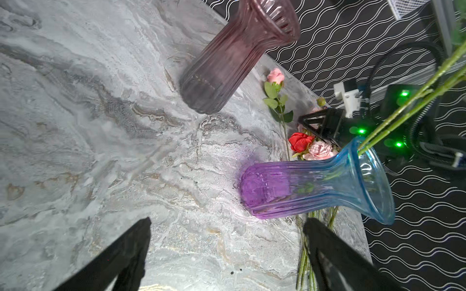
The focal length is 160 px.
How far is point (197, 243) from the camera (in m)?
0.264
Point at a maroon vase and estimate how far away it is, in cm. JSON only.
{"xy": [264, 25], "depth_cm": 18.1}
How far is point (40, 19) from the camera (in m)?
0.236
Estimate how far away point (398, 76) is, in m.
0.704
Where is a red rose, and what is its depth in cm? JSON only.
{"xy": [300, 140], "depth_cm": 48.5}
